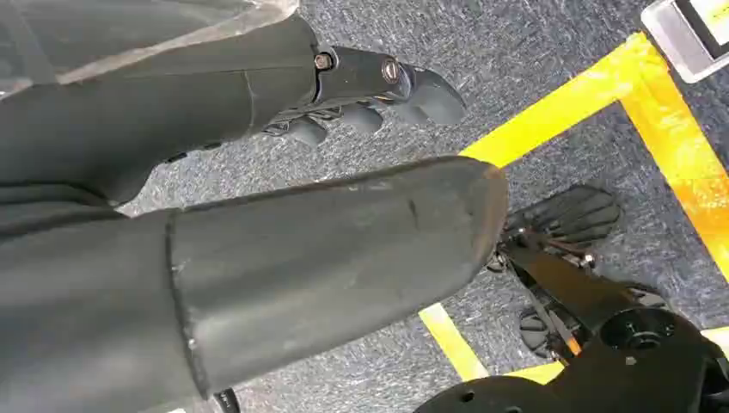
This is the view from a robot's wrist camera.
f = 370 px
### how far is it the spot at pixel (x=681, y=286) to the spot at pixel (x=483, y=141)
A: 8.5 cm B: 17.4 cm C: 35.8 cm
C

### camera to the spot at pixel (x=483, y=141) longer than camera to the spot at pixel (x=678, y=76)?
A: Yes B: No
A

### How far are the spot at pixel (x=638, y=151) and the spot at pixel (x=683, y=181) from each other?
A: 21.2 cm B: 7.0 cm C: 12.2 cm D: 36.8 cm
B

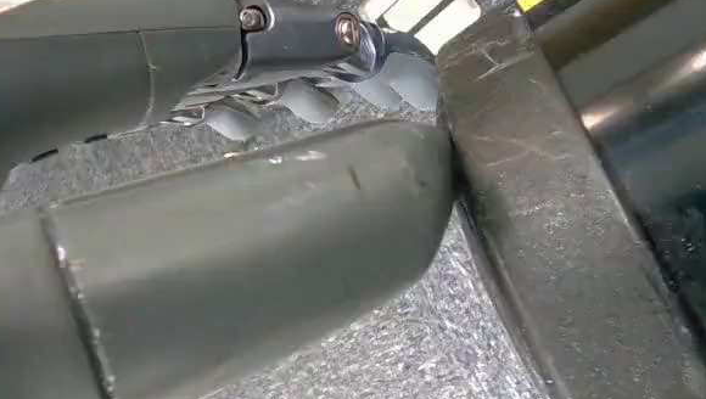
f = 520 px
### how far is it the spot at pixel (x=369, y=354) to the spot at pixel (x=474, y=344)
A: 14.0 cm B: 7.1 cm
A

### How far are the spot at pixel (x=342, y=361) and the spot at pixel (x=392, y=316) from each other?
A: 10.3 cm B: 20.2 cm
A

